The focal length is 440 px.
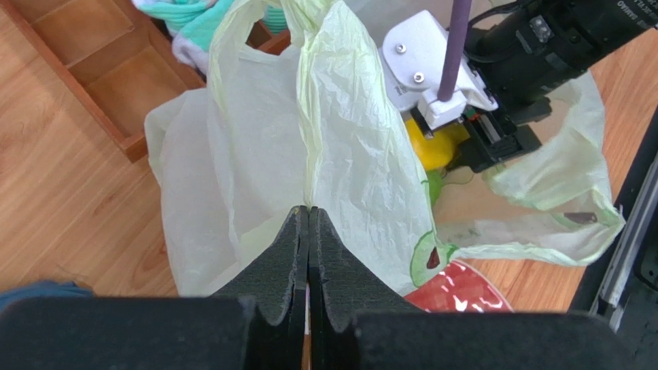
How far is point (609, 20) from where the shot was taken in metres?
0.234

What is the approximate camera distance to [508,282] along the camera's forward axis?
18.86 inches

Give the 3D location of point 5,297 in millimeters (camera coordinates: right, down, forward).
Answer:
(-247, 86, 328)

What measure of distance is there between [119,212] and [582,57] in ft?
1.234

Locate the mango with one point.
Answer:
(429, 147)

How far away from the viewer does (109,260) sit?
1.253 ft

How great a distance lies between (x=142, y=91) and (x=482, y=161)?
0.317 m

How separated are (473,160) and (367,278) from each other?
221 millimetres

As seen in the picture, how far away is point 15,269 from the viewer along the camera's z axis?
361mm

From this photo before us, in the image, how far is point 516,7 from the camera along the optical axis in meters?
0.265

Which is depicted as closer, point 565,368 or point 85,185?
point 565,368

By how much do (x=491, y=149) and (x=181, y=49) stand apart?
0.261 meters

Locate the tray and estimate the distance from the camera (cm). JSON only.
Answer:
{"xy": [64, 14], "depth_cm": 41.2}

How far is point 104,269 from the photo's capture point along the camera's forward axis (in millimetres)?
379

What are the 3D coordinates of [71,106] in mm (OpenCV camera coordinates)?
(-242, -73, 399)

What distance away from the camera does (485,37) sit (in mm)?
282

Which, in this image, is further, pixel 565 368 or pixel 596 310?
pixel 596 310

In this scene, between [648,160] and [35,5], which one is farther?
[648,160]

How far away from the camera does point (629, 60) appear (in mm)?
600
